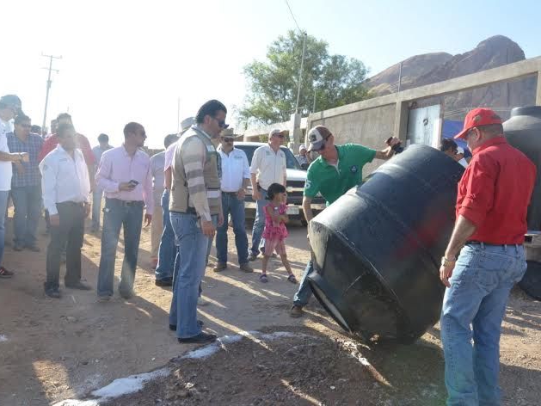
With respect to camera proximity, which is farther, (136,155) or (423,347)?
(136,155)

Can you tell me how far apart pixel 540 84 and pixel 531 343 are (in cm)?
493

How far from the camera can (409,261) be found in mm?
2915

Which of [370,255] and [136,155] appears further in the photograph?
[136,155]

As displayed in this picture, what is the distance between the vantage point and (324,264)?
3.28 metres

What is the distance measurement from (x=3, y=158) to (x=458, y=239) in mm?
4956

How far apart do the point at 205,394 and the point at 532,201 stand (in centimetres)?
497

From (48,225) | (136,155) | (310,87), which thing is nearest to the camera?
(136,155)

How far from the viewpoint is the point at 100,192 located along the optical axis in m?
9.86

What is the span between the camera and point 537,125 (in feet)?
19.4

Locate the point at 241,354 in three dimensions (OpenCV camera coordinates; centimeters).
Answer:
(-23, 121, 369)

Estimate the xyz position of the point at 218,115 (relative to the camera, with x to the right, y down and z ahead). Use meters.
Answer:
(-0.44, -0.75, 3.97)

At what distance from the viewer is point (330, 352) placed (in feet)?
12.2

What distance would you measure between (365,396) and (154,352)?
1729 mm

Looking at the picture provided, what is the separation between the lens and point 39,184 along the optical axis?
7263 mm

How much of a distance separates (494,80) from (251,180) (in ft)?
16.4

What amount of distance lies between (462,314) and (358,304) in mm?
687

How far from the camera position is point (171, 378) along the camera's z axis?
3295 millimetres

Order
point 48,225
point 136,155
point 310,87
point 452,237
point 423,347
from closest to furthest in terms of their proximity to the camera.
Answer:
1. point 452,237
2. point 423,347
3. point 136,155
4. point 48,225
5. point 310,87

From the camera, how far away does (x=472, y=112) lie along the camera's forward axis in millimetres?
2847

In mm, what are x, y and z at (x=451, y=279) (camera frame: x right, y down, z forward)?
(1070, 456, 2741)

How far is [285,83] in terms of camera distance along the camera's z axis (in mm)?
48848

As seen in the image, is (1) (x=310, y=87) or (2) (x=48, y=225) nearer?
(2) (x=48, y=225)
